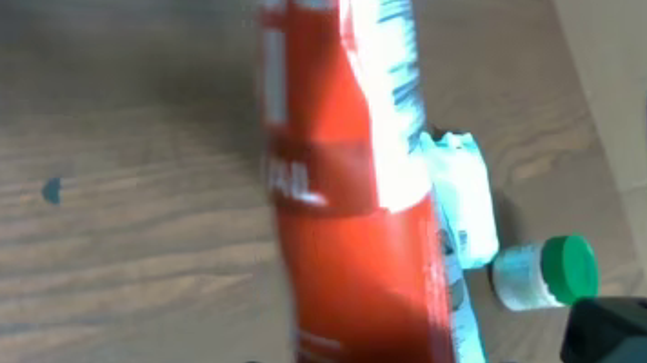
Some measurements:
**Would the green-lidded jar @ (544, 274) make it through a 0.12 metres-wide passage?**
yes

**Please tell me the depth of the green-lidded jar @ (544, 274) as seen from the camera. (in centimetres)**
I'd say 55.5 centimetres.

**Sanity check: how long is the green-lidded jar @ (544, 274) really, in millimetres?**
Probably 102 millimetres.

